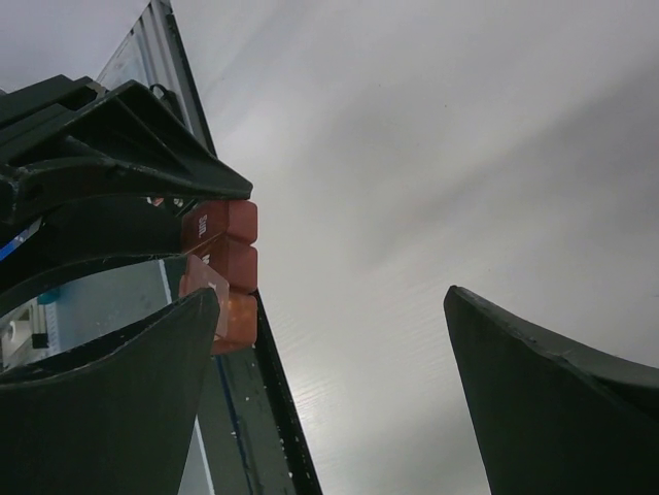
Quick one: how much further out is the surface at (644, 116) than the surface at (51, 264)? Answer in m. Around 0.084 metres.
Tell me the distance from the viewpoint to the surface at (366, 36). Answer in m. Around 0.409 metres.
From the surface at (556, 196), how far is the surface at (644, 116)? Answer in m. Around 0.072 metres.
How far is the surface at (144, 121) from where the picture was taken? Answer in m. Around 0.204 metres.
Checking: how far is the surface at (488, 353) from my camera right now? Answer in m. Around 0.109 metres.
